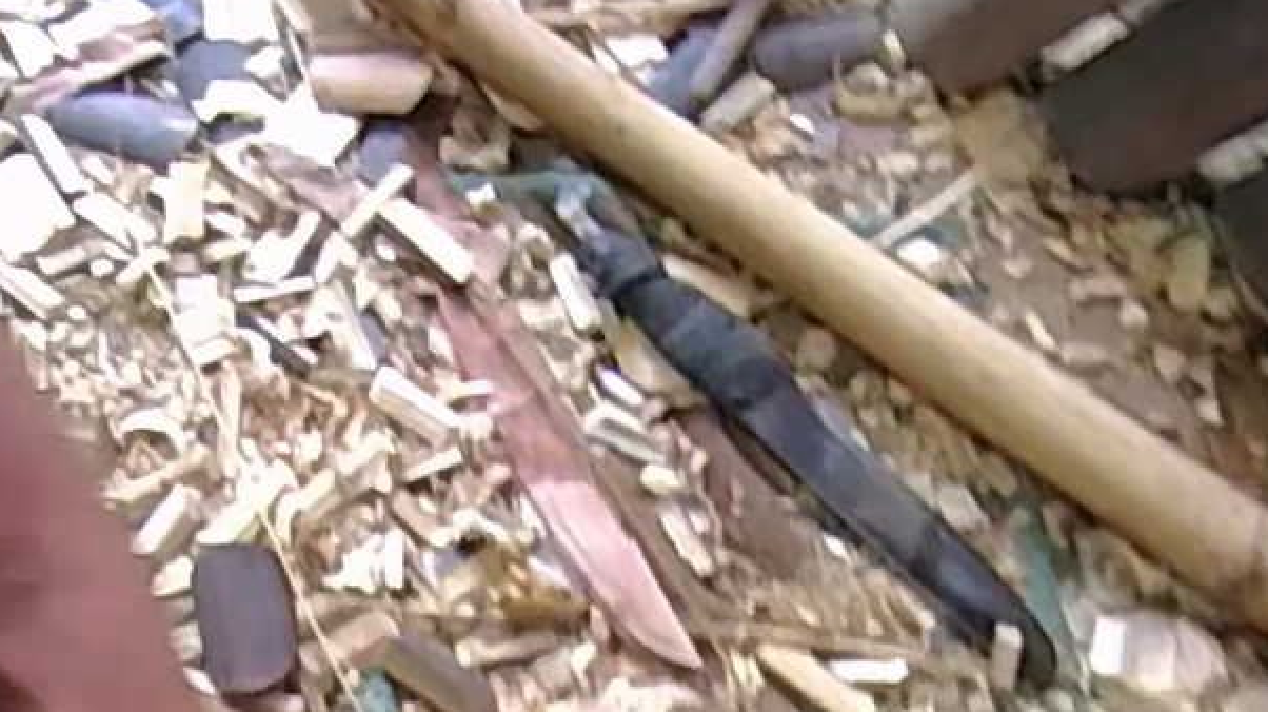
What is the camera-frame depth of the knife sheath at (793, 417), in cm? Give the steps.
Opposite edges: (556, 198), (1052, 675)
Physical size across the view ≈ 30.2 cm
Size in pixels = √((1052 − 556)² + (675 − 198)²) = 688 px
Focal length ≈ 1350 px
Depth = focal length × physical size / size in pixels = 1350 × 30.2 / 688 = 59.3 cm
